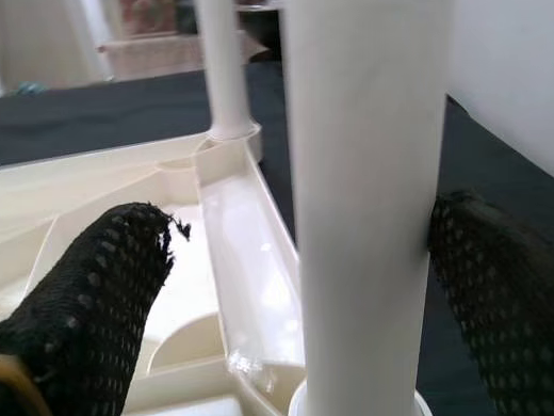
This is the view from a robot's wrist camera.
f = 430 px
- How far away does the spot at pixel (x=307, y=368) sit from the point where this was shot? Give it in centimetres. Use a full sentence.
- The spot at pixel (x=307, y=368) has a depth from the camera of 11.7 centimetres.
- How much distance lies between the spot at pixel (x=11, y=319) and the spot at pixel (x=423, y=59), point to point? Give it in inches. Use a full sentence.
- The distance from the spot at pixel (x=11, y=319) to the spot at pixel (x=423, y=59) is 3.0 inches.
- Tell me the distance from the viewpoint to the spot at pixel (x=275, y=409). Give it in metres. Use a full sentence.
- The range from the camera to the spot at pixel (x=275, y=409) is 0.164 metres.
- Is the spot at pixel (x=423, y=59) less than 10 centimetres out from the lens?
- Yes
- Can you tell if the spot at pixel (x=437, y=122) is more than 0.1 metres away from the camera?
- No
